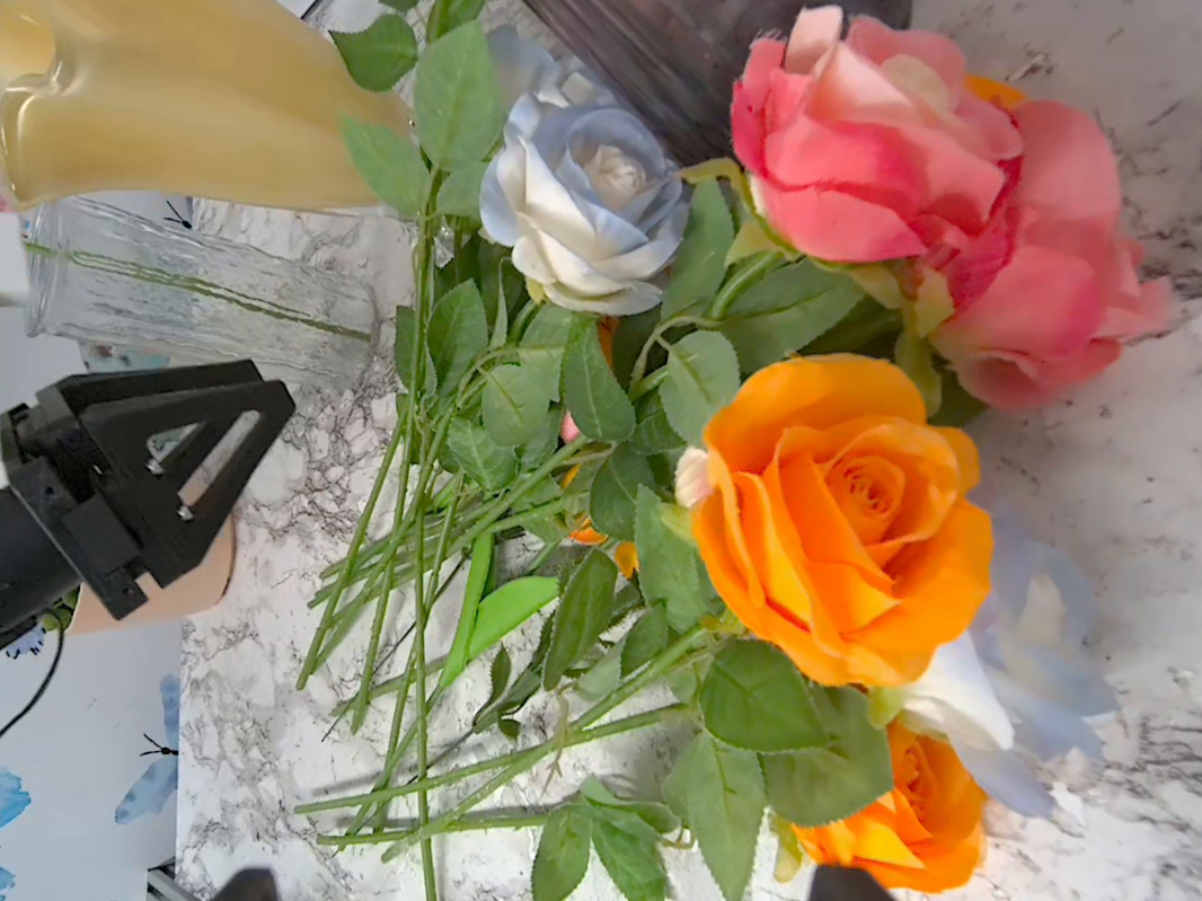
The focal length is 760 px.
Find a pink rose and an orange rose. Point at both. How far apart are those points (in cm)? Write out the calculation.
Pink rose: pixel (872, 151), depth ≈ 18.5 cm
Orange rose: pixel (841, 532), depth ≈ 17.5 cm
Offset across the image ≈ 8.7 cm
Depth offset = 18.5 - 17.5 = 1.0 cm
Straight-line distance = sqrt(offset across the image^2 + depth offset^2) = sqrt(8.7^2 + 1.0^2) = 8.8 cm
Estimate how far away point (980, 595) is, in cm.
17.3
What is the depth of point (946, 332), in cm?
21.3
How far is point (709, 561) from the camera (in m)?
0.191
